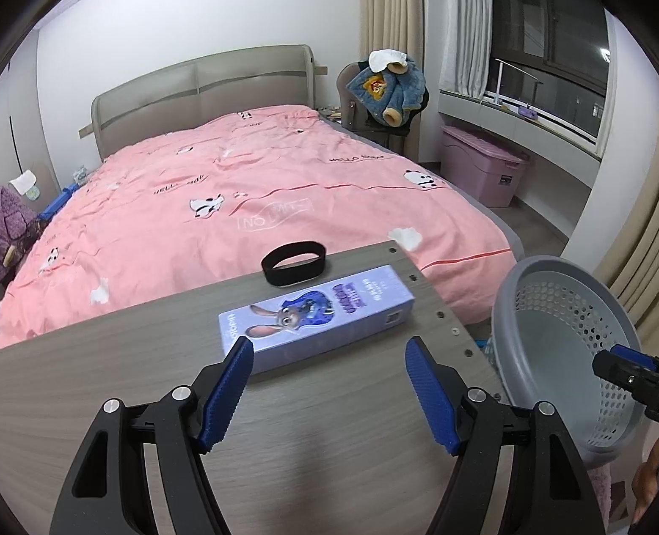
Work out how far the blue jacket located at (387, 93) is from the camera's viewpoint. Report lengths in inches.
46.3 in
Of the two, the pink storage box located at (480, 170) and the pink cover located at (285, 195), which one is farther back?
The pink storage box
Kindly provide the distance between the cartoon rabbit located at (317, 313) and the pink storage box located at (480, 170). Report lengths in inches.
72.8 in
7 in — is the white crumpled tissue located at (406, 237) closer than that to the camera?
No
